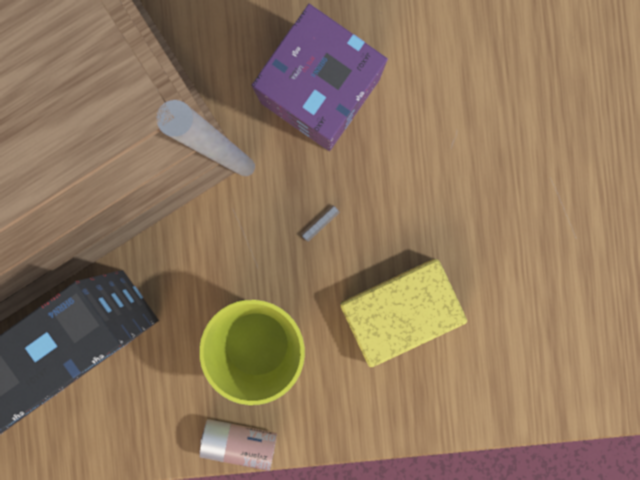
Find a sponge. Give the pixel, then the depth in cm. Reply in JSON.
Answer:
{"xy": [403, 312], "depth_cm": 133.2}

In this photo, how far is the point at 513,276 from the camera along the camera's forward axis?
1367 millimetres

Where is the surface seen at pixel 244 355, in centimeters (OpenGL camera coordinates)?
(-6.5, -9.9, -136.4)

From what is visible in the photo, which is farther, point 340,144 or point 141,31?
point 340,144

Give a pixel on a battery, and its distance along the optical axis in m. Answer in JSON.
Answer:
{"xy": [238, 445], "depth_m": 1.336}

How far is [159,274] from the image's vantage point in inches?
53.84

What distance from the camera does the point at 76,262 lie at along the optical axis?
135.5cm

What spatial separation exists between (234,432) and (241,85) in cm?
29.7

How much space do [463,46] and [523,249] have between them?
7.18 inches

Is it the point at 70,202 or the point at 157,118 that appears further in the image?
the point at 70,202

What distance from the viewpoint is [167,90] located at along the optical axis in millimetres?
931

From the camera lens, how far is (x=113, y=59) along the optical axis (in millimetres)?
720

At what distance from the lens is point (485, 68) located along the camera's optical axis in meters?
1.365

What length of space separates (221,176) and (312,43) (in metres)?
0.213

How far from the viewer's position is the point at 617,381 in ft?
4.487

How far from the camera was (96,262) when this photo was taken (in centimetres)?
136.8

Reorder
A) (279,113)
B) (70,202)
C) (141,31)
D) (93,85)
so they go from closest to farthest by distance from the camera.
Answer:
(93,85) → (70,202) → (141,31) → (279,113)

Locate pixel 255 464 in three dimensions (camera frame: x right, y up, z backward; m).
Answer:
(-0.055, -0.190, -1.341)

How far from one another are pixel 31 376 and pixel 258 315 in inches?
11.84
